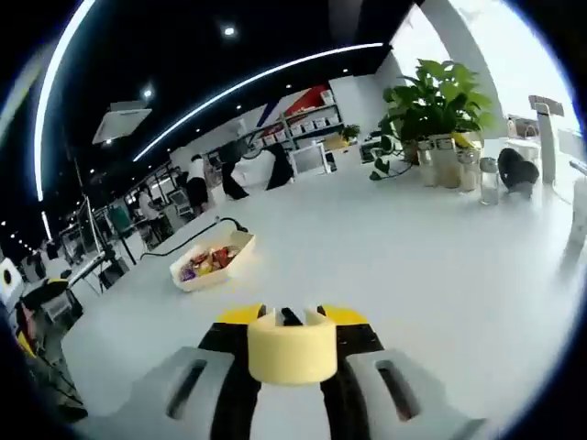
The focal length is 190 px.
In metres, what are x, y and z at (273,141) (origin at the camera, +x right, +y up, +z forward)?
(-0.447, 2.010, 4.750)

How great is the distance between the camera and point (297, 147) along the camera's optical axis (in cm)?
464.5

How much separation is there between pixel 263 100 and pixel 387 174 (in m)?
5.06

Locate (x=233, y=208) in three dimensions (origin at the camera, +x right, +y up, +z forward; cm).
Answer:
(-28.6, 5.0, 93.1)

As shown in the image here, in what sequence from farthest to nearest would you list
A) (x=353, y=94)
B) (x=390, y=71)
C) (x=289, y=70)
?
(x=353, y=94), (x=289, y=70), (x=390, y=71)

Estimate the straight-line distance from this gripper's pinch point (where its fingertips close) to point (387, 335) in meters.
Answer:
0.10

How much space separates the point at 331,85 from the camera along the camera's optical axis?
3.88 m

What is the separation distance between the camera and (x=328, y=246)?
0.33 m

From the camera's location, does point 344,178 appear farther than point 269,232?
Yes

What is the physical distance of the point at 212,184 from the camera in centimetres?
373.3

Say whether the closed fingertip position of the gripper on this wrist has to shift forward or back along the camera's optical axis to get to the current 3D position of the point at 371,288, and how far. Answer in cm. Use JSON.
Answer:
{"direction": "forward", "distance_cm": 7.9}

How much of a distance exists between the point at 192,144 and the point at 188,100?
2283 millimetres

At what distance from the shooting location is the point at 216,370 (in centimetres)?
4.7

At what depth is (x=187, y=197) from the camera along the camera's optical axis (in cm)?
313.0

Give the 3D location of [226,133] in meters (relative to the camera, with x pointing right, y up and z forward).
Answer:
(-1.827, 2.406, 4.860)

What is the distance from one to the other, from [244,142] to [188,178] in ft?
4.71

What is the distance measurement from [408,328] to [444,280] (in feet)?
0.26

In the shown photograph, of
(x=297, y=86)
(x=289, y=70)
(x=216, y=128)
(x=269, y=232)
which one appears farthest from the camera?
(x=216, y=128)

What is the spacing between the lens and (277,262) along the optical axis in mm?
335

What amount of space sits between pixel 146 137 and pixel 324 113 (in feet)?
14.38

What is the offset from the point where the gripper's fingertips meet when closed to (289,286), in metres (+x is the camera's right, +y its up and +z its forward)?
(-0.013, -0.041, 0.135)

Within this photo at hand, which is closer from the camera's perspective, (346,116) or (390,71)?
(390,71)

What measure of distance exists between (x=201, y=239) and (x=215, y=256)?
30.7 cm

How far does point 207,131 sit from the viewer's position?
4.89 meters

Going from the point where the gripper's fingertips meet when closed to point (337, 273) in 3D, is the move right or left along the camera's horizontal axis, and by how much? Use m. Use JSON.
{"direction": "right", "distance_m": 0.054}

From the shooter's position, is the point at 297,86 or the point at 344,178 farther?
the point at 297,86

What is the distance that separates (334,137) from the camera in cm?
256.9
